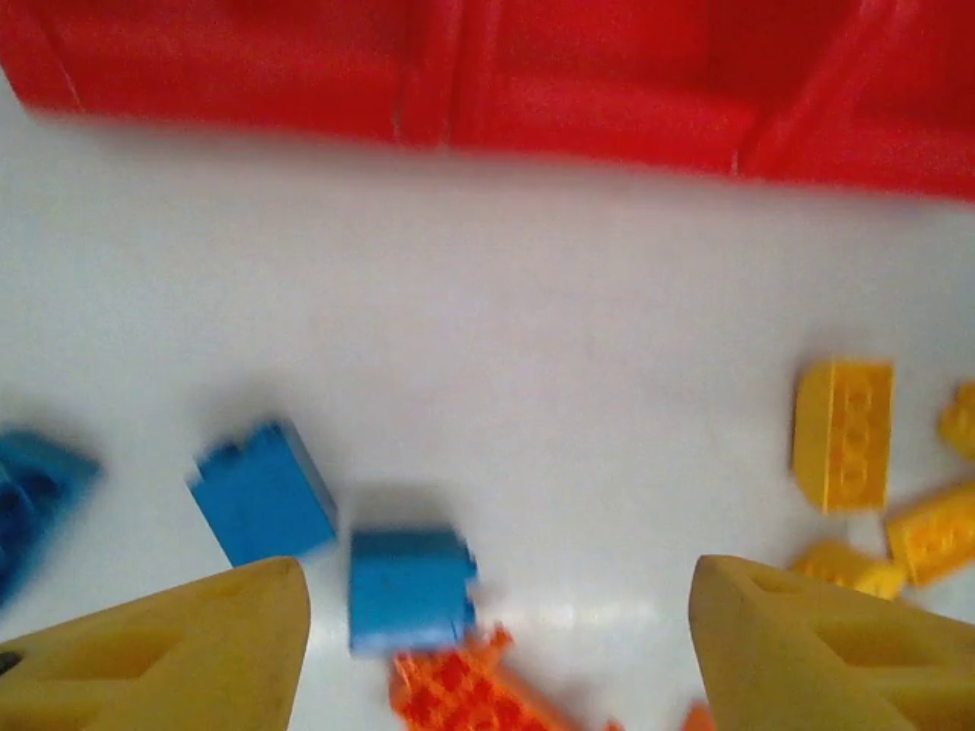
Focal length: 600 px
**The bright red plastic tray located at <457, 92>: does the gripper go up or down in its camera picture to point straight at it? Reply in plain English.**
Should be up.

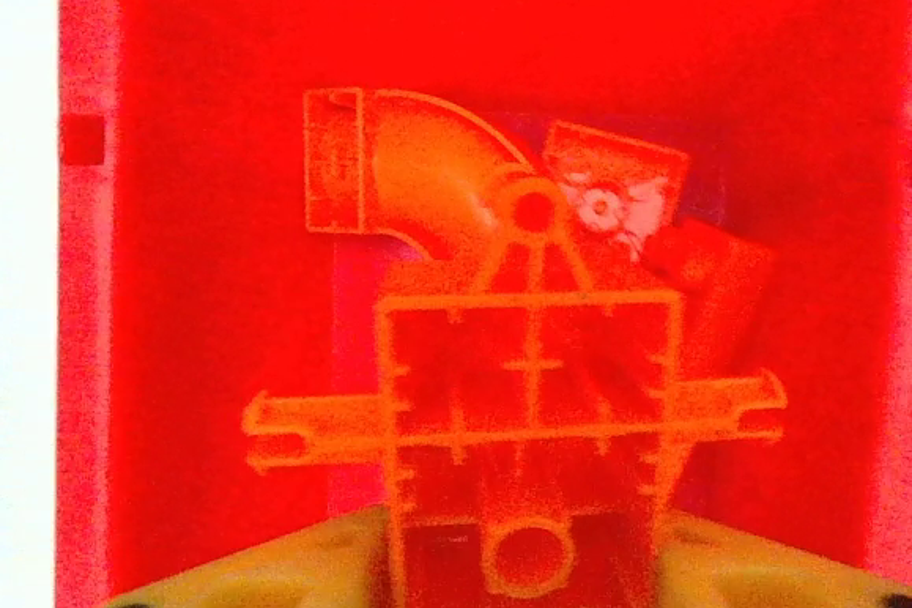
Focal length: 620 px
**The orange lego located at <528, 435>: does the gripper go up or down in its camera picture to point straight at it? Reply in plain English.**
Should be up.

